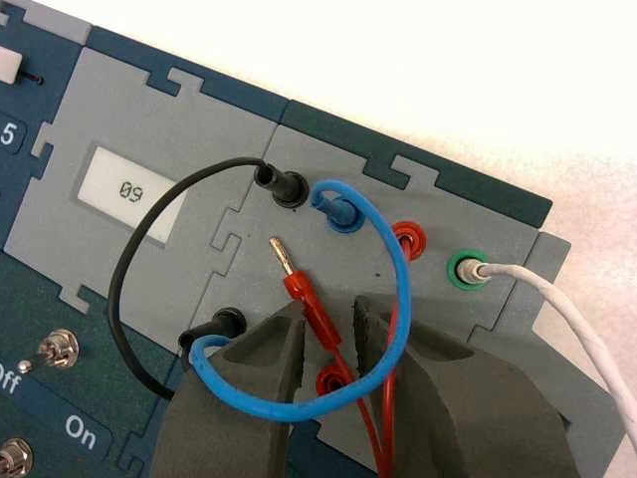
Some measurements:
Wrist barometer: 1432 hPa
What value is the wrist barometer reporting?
The wrist barometer is reporting 1432 hPa.
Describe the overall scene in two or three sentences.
A gripper reaches over a board of grey and dark panels with puzzle-like edges. Black, blue, red and white cables run across the board, several of them plugged into sockets, and one red plug has its tip exposed. Toggle switches and a small display are visible on the left.
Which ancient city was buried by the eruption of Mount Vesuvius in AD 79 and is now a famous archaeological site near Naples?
Pompeii
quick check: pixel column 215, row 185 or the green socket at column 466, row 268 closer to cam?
green socket at column 466, row 268
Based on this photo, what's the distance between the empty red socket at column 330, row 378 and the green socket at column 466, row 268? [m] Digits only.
0.060
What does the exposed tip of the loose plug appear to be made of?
Shiny metal
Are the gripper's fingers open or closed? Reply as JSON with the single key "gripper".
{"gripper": "open"}
